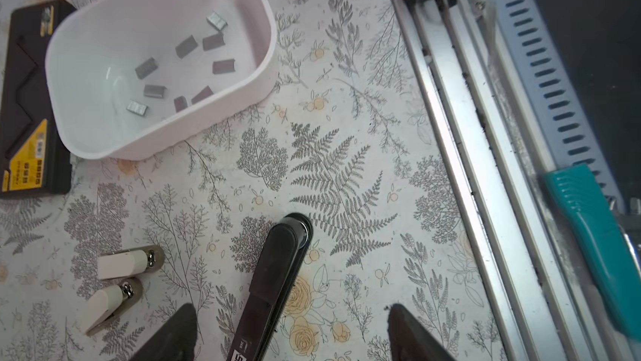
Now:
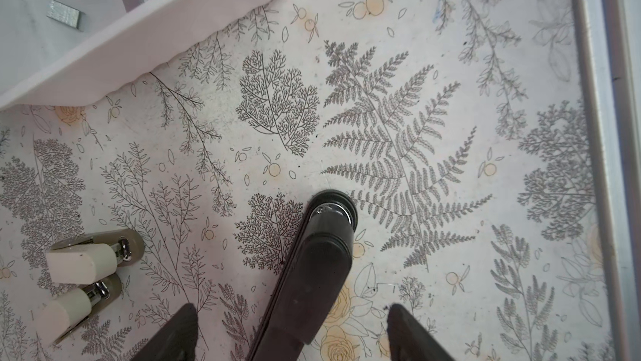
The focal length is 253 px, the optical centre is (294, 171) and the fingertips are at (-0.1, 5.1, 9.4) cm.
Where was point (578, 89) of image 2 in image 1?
[437, 149]
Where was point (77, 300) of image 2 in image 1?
[115, 290]
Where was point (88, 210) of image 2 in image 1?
[127, 232]
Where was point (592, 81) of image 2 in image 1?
[444, 144]
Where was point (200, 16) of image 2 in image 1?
[221, 110]
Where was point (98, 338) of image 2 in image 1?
[116, 338]
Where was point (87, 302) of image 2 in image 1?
[120, 294]
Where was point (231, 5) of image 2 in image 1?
[238, 104]
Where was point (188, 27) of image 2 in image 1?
[213, 116]
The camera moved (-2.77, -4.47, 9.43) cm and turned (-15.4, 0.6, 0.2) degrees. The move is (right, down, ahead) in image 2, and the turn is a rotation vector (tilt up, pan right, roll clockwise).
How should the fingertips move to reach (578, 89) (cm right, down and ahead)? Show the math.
Same point in image 1: (437, 149)
Lens distortion: small
With the camera's turn undone = (437, 149) rotated by (15.4, -0.6, -0.2) degrees = (442, 77)
Disparity in x = 442 - 578 = -136 px
Pixels from centre = 442 - 294 = 148 px
Depth = (focal length * move right - pixels from centre * move ahead) / disparity = (253 * (-2.77) - 148 * 9.43) / (-136) = (-700.81 - 1395.64) / (-136) = -2096.45 / (-136) = 15.4 cm
Right of the camera: about 17.3 cm
Down from the camera: about -4.7 cm
From the fingertips = (right, down, depth) - fingertips = (17.3, -4.7, 15.4) - (-0.1, 5.1, 9.4) = (17.4, -9.8, 6.0) cm
Between the fingers? no
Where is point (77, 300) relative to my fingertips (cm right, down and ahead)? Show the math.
Same point in image 1: (115, 290)
Lens distortion: small
With the camera's turn undone = (115, 290) rotated by (15.4, -0.6, -0.2) degrees = (126, 216)
Disparity in y = 216 - 300 = -84 px
Pixels from centre = 216 - 171 = 45 px
Depth = (focal length * move down - pixels from centre * move ahead) / disparity = (253 * (-4.47) - 45 * 9.43) / (-84) = (-1130.91 - 424.35) / (-84) = -1555.26 / (-84) = 18.5 cm
Right of the camera: about -15.9 cm
Down from the camera: about 8.8 cm
From the fingertips = (right, down, depth) - fingertips = (-15.9, 8.8, 18.5) - (-0.1, 5.1, 9.4) = (-15.8, 3.7, 9.1) cm
Between the fingers? no
